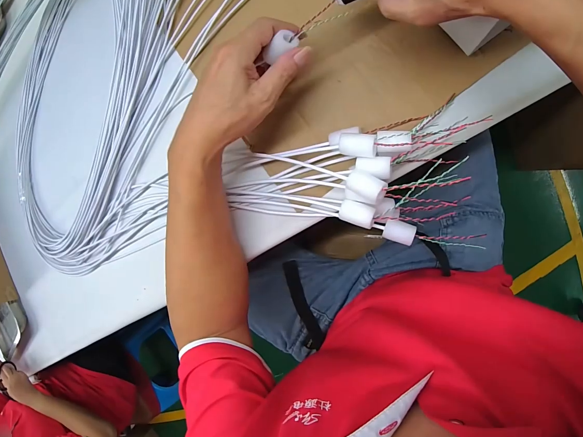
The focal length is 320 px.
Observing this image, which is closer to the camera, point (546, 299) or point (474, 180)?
point (474, 180)

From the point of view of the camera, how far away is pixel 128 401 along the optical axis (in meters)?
0.774

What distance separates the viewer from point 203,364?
29.2cm

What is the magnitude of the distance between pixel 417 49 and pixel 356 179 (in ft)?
0.551

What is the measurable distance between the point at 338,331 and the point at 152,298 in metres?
0.267

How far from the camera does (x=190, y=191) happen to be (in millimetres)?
273

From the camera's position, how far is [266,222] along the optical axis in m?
0.356

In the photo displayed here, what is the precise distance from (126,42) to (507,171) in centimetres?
112.0

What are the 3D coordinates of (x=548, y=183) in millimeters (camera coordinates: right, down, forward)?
(923, -128, 867)

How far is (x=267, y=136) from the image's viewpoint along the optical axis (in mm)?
347

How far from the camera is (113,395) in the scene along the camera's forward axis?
2.391ft

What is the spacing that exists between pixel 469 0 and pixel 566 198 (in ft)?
3.838

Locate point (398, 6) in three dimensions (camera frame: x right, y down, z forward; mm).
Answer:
(78, -160, 192)

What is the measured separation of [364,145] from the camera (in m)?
0.282

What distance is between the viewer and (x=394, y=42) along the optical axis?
297mm

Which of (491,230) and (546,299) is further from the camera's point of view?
(546,299)

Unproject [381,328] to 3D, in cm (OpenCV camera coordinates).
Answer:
(10.4, 12.9, 34.9)

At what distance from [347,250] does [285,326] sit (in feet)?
0.651

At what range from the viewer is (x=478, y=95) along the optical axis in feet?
0.928

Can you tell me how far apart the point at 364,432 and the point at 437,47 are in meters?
0.369
